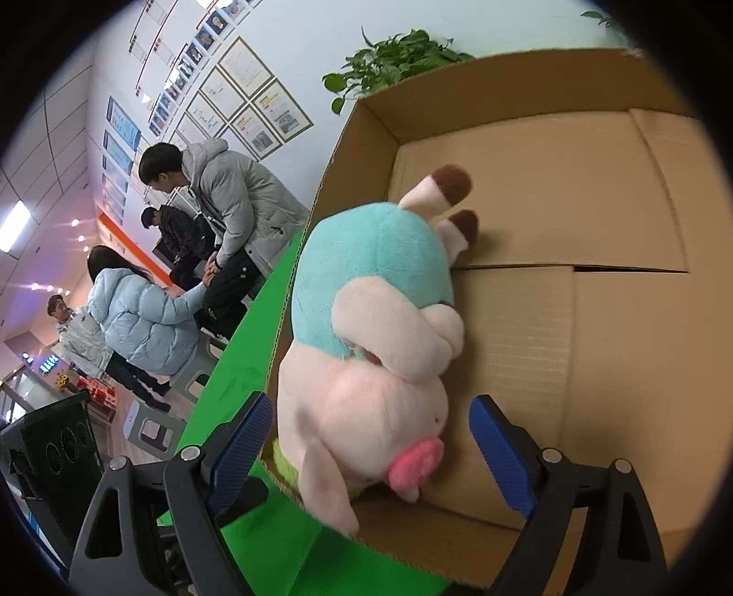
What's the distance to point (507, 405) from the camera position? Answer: Around 15.1 centimetres.
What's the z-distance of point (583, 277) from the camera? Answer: Around 14.6 centimetres.
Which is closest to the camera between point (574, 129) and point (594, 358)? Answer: Point (594, 358).
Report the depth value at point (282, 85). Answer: Around 95.8 centimetres.
